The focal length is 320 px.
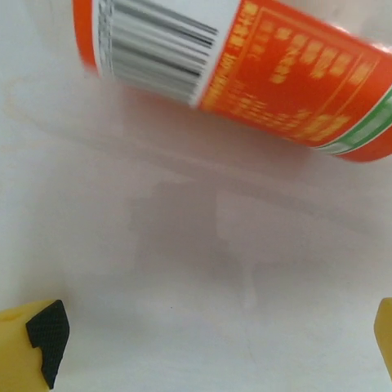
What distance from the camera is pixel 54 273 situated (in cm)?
10.2

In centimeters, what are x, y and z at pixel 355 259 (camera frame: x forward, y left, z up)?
(10.9, -5.6, -2.2)

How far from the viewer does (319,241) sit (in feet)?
0.354

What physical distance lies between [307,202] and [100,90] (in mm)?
78

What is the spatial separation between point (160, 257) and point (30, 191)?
0.045 m

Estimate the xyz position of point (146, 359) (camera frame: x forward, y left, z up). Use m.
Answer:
(0.103, 0.016, -0.052)

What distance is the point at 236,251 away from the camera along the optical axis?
0.106 metres

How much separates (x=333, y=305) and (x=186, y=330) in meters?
0.051

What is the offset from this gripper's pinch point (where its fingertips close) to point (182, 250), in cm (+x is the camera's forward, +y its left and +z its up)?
(1.2, 1.2, 1.7)

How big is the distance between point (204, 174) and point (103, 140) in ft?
0.112

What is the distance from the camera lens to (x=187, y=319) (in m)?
0.104

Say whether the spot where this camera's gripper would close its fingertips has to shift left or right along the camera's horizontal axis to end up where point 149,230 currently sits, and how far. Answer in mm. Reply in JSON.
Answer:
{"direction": "left", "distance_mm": 22}

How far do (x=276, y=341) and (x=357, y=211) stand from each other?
5.3cm

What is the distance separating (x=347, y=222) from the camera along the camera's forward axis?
109 mm

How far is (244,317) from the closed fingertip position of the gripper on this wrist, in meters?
0.016

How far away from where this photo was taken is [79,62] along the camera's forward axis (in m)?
0.105

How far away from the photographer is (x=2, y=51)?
0.104 metres

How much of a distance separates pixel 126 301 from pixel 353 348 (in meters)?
0.079

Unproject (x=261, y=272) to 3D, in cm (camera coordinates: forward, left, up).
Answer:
(10.6, -2.2, -2.6)

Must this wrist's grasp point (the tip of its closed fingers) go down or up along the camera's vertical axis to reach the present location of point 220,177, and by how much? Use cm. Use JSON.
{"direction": "up", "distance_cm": 4.1}

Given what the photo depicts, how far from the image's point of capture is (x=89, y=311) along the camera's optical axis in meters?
0.102

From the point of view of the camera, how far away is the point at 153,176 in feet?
0.345
